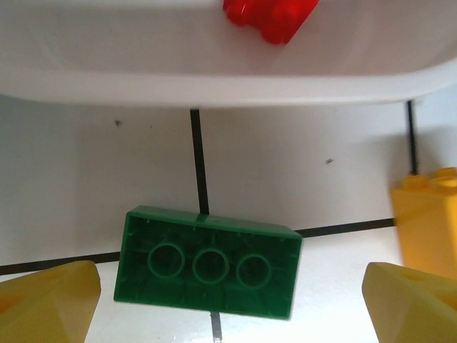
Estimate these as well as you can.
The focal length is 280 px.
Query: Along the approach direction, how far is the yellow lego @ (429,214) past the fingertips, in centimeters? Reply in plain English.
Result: The fingertips would draw level with the yellow lego @ (429,214) after a forward move of 2.3 cm.
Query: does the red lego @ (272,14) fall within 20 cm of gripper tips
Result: yep
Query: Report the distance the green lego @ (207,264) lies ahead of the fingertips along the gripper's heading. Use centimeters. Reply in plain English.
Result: In the gripper's forward direction, the gap from the tips to the green lego @ (207,264) measures 1.1 cm.
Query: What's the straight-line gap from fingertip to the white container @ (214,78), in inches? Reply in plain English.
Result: From the end effector fingertips to the white container @ (214,78) it is 2.5 in.
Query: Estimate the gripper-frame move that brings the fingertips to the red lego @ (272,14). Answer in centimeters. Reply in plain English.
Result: The TCP reaches the red lego @ (272,14) after a tool-frame translation of 1.5 cm right, 7.9 cm up and 4.8 cm forward.
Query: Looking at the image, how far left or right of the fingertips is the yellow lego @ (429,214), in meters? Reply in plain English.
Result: Seen from the wrist camera, the yellow lego @ (429,214) is offset from the fingertips by 0.078 m right.
